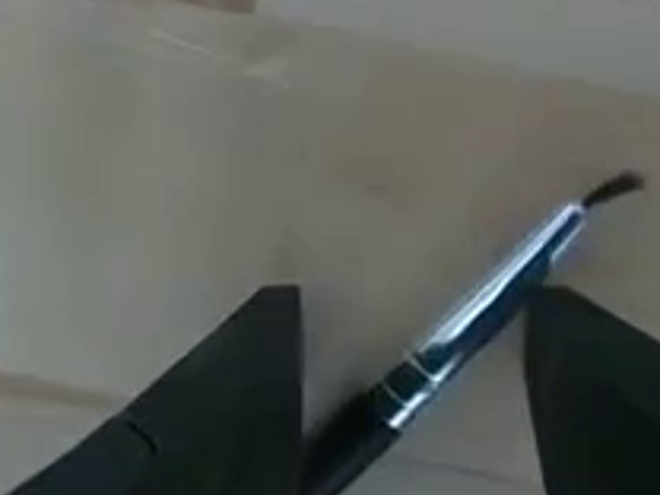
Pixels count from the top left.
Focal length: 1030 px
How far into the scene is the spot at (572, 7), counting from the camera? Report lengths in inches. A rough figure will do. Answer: 4in.
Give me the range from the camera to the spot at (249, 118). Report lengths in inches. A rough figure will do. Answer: 4in.
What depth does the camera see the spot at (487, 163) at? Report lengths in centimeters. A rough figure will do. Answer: 10cm.
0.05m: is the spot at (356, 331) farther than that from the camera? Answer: Yes.
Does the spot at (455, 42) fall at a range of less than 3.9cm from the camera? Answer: No.
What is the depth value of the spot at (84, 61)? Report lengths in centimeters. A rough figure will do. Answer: 10cm.
